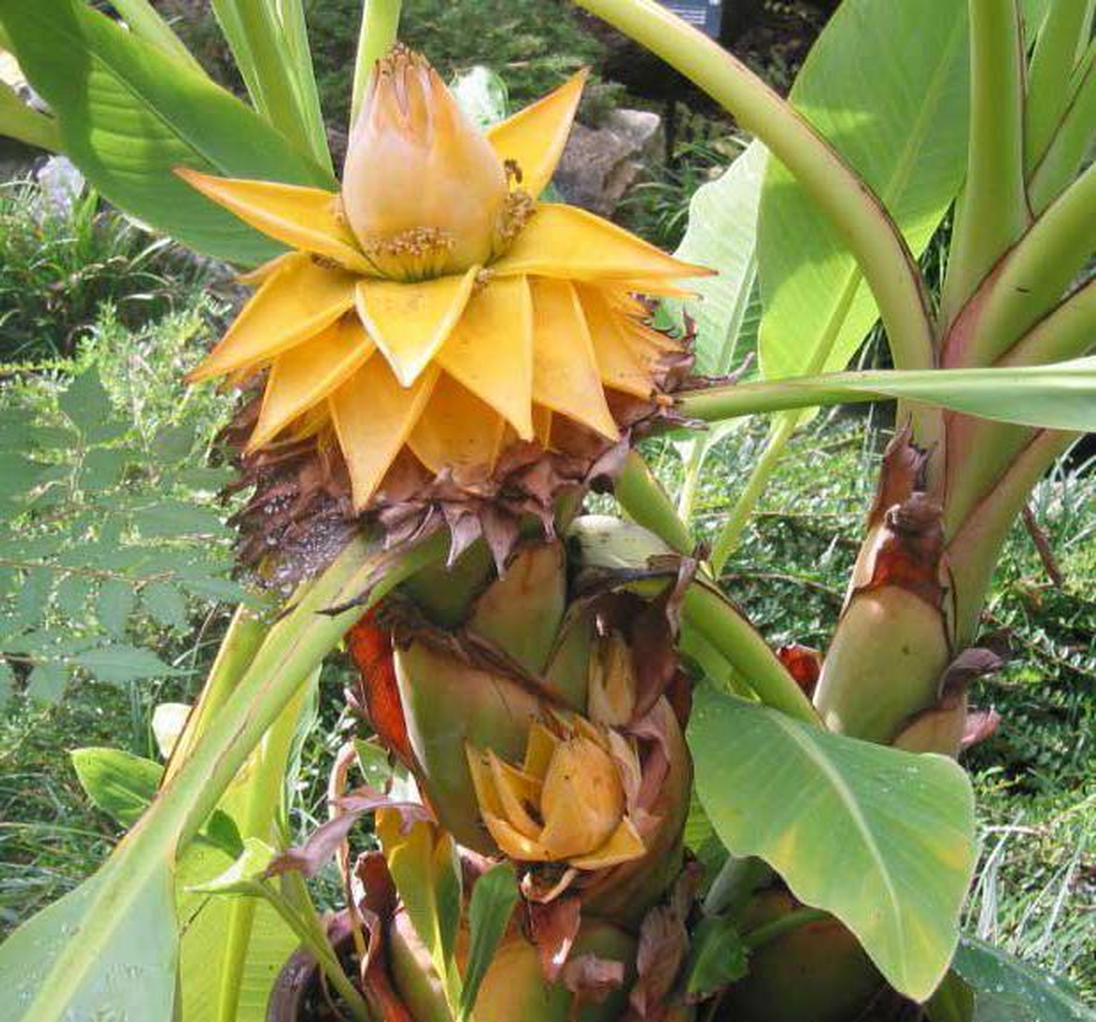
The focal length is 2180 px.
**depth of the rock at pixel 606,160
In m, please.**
From the look of it, the rock at pixel 606,160 is 3.91 meters from the camera.

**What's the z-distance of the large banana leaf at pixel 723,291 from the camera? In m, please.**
The depth at the large banana leaf at pixel 723,291 is 1.39 meters.

